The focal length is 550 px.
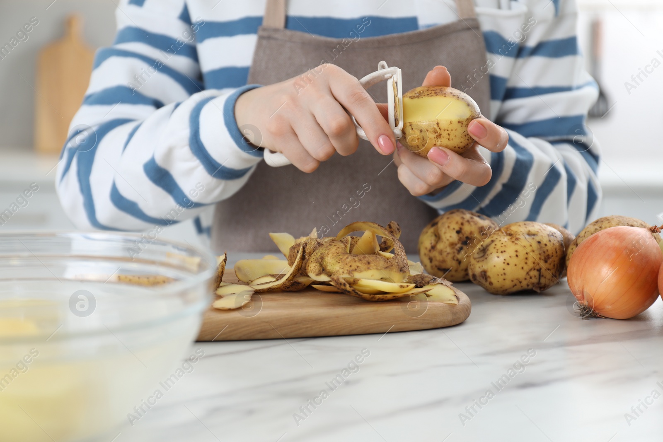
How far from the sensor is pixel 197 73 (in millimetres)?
1093

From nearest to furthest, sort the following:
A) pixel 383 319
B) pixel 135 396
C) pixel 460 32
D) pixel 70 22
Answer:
pixel 135 396
pixel 383 319
pixel 460 32
pixel 70 22

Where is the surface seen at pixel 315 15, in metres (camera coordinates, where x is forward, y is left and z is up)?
(1.02, 0.03, 0.38)

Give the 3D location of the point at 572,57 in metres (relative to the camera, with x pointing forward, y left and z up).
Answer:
(1.07, -0.47, 0.32)

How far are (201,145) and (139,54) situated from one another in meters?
0.30

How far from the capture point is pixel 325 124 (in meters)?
0.61

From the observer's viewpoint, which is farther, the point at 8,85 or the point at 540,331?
the point at 8,85

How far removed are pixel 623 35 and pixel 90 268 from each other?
8.57 feet

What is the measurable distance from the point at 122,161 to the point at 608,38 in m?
2.29

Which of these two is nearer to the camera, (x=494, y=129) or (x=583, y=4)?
(x=494, y=129)

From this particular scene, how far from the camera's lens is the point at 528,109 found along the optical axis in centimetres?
108

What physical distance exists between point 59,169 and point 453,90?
74 centimetres

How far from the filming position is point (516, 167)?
0.94m

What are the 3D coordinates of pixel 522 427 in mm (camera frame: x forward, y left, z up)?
(339, -117, -127)

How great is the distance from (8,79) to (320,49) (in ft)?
5.73

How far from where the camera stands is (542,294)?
2.20ft

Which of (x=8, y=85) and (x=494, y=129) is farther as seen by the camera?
(x=8, y=85)

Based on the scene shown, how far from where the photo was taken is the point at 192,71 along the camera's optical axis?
1.08 m

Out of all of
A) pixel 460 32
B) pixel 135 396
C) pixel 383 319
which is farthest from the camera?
pixel 460 32

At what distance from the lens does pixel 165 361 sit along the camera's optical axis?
0.93ft

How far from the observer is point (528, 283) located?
0.65 meters

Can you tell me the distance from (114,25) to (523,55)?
1781mm

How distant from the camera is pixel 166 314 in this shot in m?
0.26
